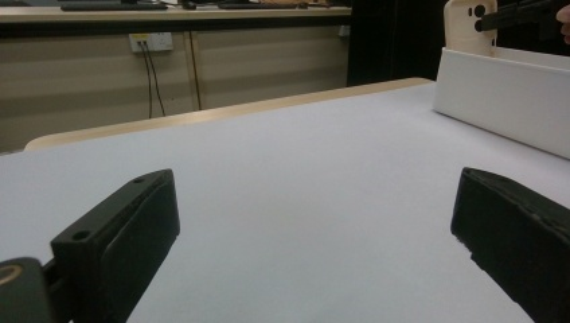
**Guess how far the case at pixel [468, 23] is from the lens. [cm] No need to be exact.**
Its depth is about 43 cm.

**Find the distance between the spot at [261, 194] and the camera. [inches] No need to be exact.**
Around 11 in.

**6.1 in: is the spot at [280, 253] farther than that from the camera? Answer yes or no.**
Yes.

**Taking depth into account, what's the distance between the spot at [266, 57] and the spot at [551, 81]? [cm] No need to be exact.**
approx 140 cm

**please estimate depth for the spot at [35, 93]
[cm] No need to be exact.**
Depth: 114 cm.

